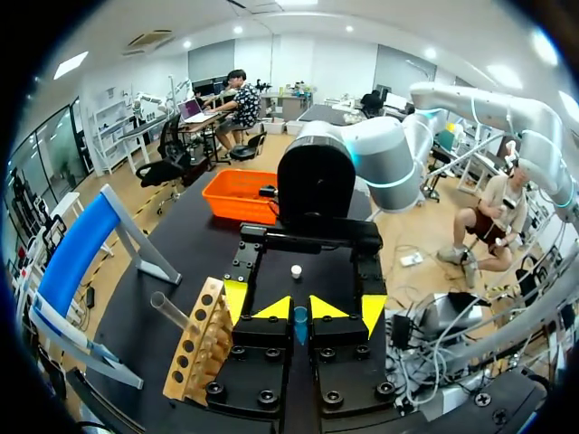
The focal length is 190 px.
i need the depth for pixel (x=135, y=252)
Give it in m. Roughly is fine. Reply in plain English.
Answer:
Approximately 0.4 m.
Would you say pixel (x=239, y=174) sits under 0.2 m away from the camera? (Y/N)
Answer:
N.
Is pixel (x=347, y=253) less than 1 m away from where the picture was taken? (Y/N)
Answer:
Y.
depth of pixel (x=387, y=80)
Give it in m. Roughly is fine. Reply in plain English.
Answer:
Around 3.4 m.
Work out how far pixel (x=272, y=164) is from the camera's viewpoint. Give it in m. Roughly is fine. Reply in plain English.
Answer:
Around 2.5 m.
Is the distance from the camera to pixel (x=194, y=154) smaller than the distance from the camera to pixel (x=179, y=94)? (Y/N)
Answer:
Y.
